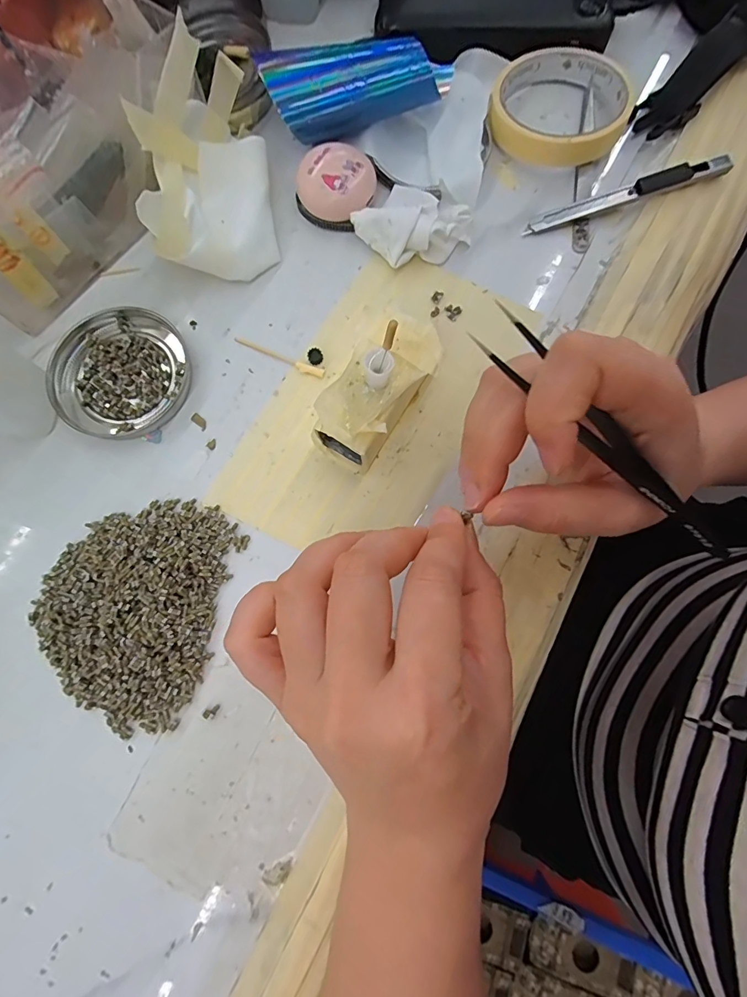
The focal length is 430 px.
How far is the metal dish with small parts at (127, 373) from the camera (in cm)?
25.2
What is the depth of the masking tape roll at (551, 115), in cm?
28.1
